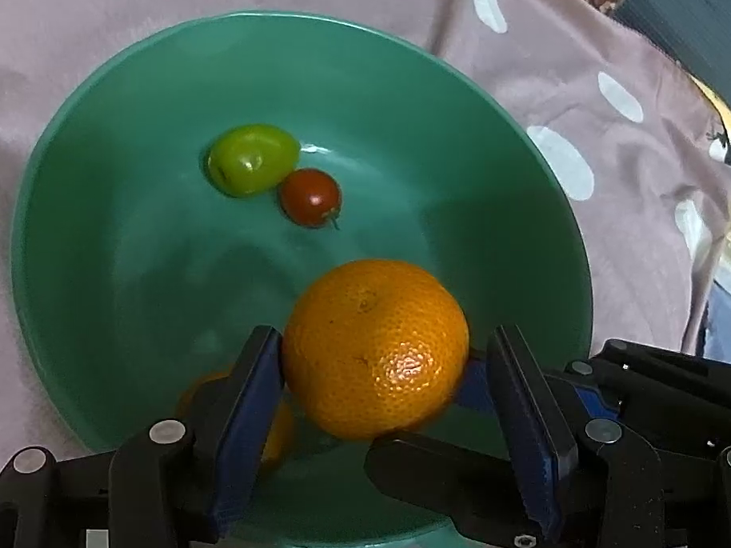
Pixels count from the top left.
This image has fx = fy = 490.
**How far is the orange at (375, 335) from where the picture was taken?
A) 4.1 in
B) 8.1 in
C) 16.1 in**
A)

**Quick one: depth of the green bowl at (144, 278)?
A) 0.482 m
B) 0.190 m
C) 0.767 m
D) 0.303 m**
B)

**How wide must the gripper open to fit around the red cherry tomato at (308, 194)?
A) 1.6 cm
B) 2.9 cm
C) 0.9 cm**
B)

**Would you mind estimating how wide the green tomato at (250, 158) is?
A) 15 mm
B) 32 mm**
B)

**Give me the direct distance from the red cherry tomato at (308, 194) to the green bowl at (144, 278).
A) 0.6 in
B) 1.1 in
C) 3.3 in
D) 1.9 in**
C)

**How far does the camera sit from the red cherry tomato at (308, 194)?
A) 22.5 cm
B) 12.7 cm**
A)

